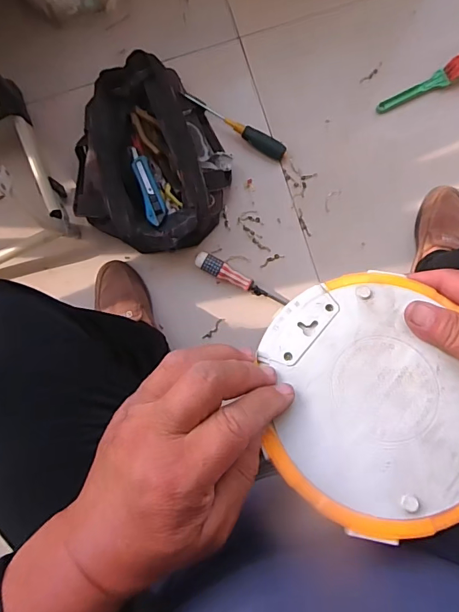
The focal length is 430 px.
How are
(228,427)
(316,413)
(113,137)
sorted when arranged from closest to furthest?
1. (228,427)
2. (316,413)
3. (113,137)

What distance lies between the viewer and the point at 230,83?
793 millimetres

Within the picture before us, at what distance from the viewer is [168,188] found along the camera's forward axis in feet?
2.540

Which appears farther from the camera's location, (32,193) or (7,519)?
(32,193)

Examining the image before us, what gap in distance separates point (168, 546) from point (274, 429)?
3.26 inches

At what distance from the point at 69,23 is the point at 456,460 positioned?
943 mm

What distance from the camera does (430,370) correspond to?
262mm

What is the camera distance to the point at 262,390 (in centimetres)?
24.8

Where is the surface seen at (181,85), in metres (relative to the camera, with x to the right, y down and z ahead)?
(-0.087, -0.404, 0.776)

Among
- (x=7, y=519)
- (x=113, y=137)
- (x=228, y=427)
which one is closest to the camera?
(x=228, y=427)

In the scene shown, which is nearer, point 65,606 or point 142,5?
point 65,606

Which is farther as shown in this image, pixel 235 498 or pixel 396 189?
pixel 396 189

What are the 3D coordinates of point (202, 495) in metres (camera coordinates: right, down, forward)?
(-0.013, 0.095, 0.223)

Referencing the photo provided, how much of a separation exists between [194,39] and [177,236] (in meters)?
0.395

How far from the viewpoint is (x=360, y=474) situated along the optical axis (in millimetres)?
248

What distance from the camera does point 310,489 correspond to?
0.250m

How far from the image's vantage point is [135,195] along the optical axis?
74.3 centimetres

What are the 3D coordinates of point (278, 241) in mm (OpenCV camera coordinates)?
(93, -122, 800)

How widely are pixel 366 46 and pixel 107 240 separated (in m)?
0.613

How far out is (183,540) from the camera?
224 mm

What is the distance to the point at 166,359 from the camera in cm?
25.1

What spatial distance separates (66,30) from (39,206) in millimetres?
360

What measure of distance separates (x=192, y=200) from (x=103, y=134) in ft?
0.608
